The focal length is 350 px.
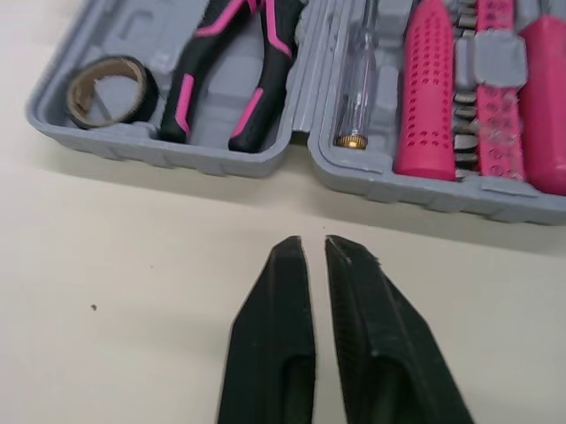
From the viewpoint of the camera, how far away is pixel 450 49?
0.526ft

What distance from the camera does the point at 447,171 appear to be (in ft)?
0.45

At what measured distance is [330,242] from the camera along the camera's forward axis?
0.09m

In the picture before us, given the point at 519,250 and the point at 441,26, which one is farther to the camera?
the point at 441,26

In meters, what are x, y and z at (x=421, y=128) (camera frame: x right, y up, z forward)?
(0.057, 0.035, 0.145)

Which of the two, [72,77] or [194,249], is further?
[72,77]

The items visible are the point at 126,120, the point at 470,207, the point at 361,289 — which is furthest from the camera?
the point at 126,120

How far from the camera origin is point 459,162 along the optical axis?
0.482 feet

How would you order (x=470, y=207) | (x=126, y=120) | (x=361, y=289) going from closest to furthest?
(x=361, y=289) → (x=470, y=207) → (x=126, y=120)

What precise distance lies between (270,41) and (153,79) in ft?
0.20

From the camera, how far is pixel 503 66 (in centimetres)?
15.5

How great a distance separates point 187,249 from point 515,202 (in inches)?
5.11

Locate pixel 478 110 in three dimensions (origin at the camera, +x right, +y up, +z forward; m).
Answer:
(0.084, 0.044, 0.150)

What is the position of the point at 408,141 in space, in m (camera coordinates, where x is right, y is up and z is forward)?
(0.051, 0.029, 0.144)

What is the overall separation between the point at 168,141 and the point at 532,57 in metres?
0.17

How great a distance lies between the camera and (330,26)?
16.8cm

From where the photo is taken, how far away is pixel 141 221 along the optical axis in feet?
0.50

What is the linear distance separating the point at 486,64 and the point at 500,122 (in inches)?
1.19

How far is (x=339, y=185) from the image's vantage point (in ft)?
0.47

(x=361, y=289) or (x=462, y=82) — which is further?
(x=462, y=82)

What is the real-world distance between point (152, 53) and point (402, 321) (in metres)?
0.18

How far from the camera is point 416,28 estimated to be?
0.549 ft
